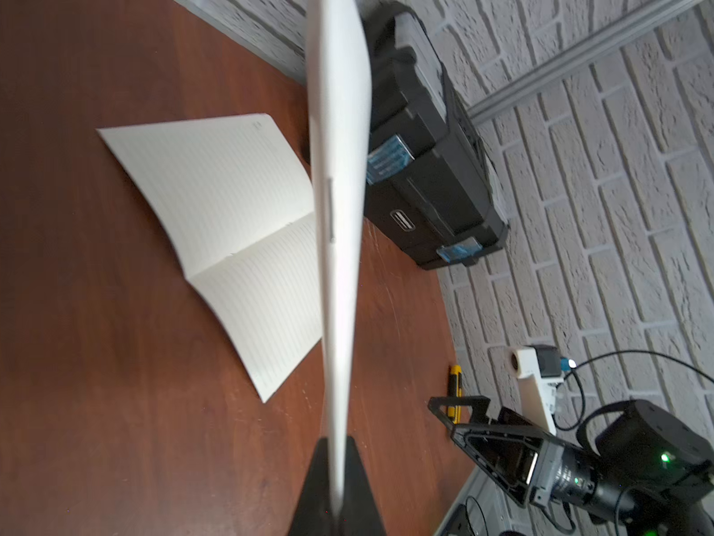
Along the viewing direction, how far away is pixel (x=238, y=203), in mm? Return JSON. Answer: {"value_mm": 329}
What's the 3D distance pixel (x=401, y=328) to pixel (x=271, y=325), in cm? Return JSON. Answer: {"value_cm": 29.2}
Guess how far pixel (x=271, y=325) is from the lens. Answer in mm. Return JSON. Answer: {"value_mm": 326}
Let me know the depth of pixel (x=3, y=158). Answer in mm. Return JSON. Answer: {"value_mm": 192}
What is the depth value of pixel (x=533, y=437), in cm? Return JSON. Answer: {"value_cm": 29.0}
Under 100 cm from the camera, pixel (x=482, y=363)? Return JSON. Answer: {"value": true}
